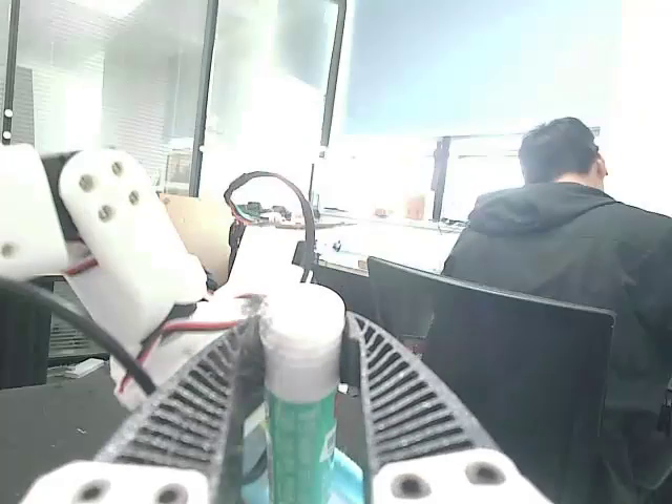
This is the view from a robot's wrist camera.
1. Which has the larger distance to the camera, the point at (110, 119) or the point at (245, 372)?
point at (110, 119)
2. Tell me which of the point at (642, 56) and the green stick at (301, 421) sits nearer to the lens.
green stick at (301, 421)
3. please estimate depth for the point at (373, 183)
(in feet) Number only.
9.5
4. What's the distance to the point at (261, 82) from the camera position in feet? Number only.
9.8
5. Given the point at (189, 424) and the point at (198, 93), return the one closer to the camera.
point at (189, 424)
6. What is the direct line distance between the point at (110, 119) and the green stick at (301, 421) in feet? Number only.
9.1
